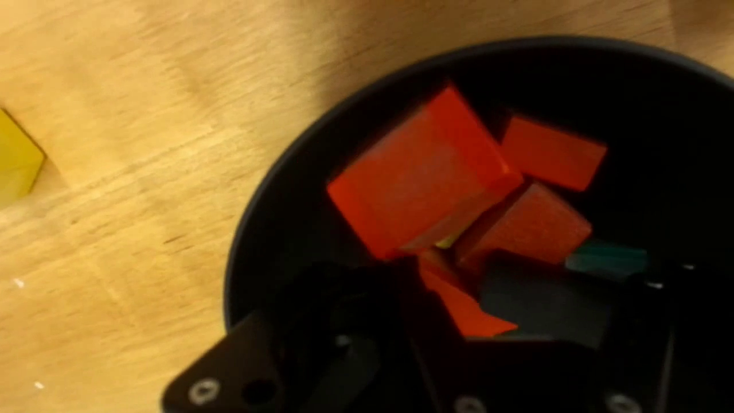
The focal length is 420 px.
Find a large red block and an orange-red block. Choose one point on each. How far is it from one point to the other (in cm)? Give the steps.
Large red block: pixel (536, 228), depth ~ 13.8 cm
Orange-red block: pixel (551, 154), depth ~ 13.7 cm
Offset across the image ~ 2.5 cm
Depth offset = 13.8 - 13.7 = 0.1 cm
Total distance = sqrt(offset across the image**2 + depth offset**2) = sqrt(2.5**2 + 0.1**2) = 2.5 cm
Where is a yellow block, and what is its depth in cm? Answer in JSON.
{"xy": [21, 155], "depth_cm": 17.7}
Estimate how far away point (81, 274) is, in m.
0.213
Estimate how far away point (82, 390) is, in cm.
24.7
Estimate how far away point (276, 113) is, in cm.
17.1
